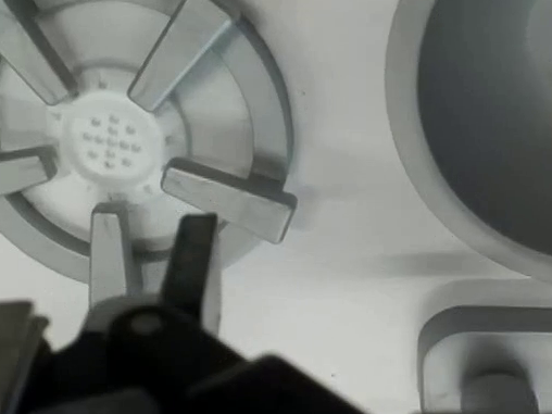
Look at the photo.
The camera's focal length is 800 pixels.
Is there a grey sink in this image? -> yep
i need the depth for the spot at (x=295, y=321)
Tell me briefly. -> The scene depth at the spot at (x=295, y=321) is 34.4 cm.
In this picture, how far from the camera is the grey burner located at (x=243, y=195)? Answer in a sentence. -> The distance from the camera to the grey burner located at (x=243, y=195) is 29.9 cm.
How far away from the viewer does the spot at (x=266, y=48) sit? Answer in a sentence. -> In camera coordinates, the spot at (x=266, y=48) has a depth of 29.5 cm.
